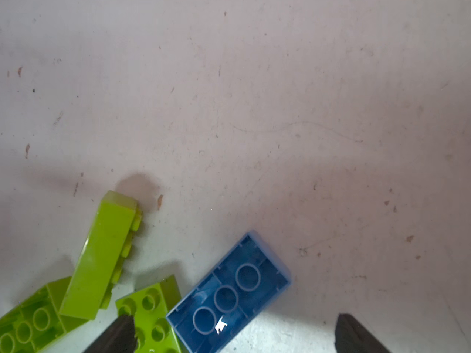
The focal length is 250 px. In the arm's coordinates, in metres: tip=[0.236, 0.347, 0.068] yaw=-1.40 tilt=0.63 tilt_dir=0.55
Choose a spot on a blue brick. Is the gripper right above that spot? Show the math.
Blue brick: at (250, 277)
Spot straight below the gripper: (248, 297)
Error right in the picture ≈ 0.002 m
Error up in the picture ≈ 0.010 m
Picture right, in the arm's axes = (cos(yaw), sin(yaw)) = (cos(-1.40), sin(-1.40)) = (0.170, -0.985)
Picture up, in the arm's axes = (-sin(yaw), cos(yaw)) = (0.985, 0.170)
Move = error right × picture right + error up × picture up = 0.002 × (0.170, -0.985) + 0.010 × (0.985, 0.170) = (0.010, 0.000) m
Goal = tip + move = (0.236, 0.347) + (0.010, 0.000) = (0.246, 0.347) m
Distance to move = √(0.010² + 0.000²) = 0.010 m
Lined up (within 0.02 m)? 0.010 < 0.02, so yes
